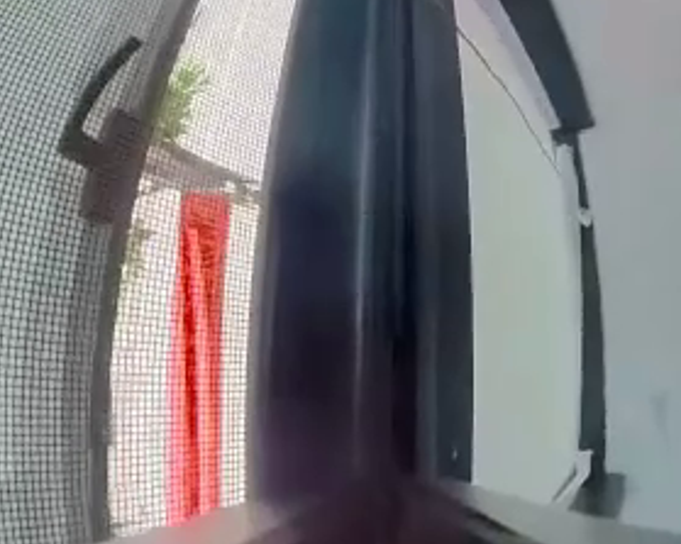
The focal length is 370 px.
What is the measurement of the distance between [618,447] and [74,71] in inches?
44.00

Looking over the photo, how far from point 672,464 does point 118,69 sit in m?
1.133

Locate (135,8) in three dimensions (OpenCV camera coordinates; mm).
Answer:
(-252, -314, 370)

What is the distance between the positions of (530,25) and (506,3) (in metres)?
0.078

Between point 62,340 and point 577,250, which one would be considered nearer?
point 62,340

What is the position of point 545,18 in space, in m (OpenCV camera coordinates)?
(0.372, -0.489, 0.557)

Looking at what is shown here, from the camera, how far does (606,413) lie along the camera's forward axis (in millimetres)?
671

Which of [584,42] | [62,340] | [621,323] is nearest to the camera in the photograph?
[62,340]

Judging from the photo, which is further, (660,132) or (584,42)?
(660,132)

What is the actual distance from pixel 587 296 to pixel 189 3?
3.097 ft

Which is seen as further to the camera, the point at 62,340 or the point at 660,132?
the point at 660,132

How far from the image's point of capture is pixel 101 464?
29.2 cm

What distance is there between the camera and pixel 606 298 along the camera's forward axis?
2.396 ft

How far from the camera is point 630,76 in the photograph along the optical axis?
2.111ft

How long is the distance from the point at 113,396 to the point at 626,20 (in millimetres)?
988

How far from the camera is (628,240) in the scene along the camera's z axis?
725 millimetres

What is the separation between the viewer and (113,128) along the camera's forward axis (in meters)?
0.338

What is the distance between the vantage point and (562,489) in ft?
1.871

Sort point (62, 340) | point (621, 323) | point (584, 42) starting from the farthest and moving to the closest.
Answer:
point (621, 323) > point (584, 42) > point (62, 340)

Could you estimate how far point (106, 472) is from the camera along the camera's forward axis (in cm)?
29.2

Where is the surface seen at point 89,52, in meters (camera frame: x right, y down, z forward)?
(-0.271, -0.232, 0.329)

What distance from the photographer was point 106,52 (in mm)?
346

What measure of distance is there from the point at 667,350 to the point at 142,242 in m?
0.970
